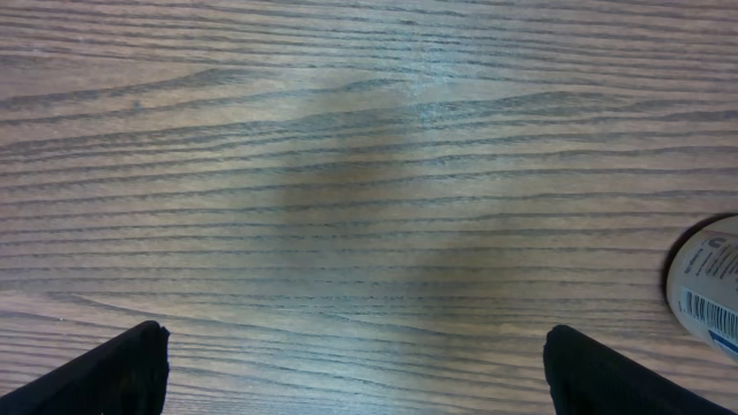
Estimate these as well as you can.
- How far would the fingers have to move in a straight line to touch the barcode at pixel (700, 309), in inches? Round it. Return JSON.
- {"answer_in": 6}
